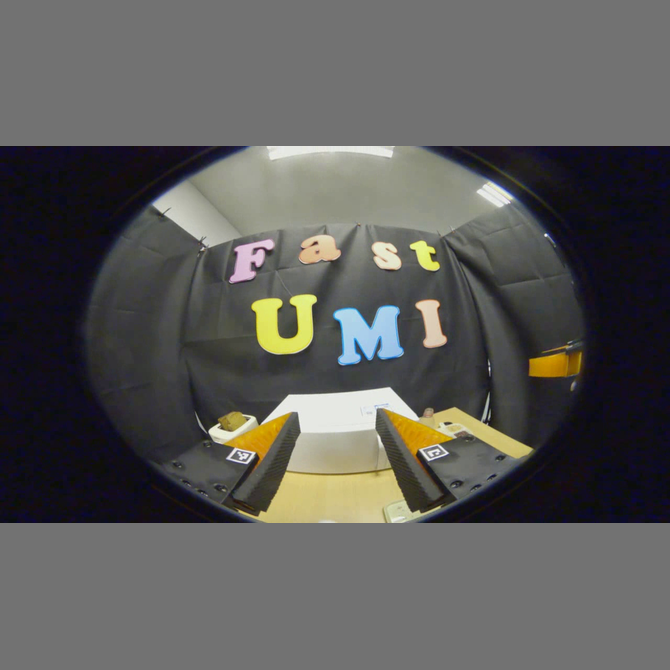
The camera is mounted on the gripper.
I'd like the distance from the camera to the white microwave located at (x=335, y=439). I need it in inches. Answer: Approximately 14.1 inches.
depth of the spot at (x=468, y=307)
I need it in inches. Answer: It's about 35.6 inches away.
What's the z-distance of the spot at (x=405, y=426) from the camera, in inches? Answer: 4.0 inches.
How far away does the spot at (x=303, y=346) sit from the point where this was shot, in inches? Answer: 32.8 inches or so.
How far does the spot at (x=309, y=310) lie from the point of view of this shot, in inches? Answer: Close to 33.9 inches.
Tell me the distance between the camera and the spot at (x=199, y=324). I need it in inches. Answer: Maybe 29.5 inches.
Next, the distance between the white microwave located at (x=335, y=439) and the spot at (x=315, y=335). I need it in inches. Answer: I get 23.2 inches.
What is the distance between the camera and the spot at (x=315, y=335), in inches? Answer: Roughly 33.4 inches from the viewpoint.
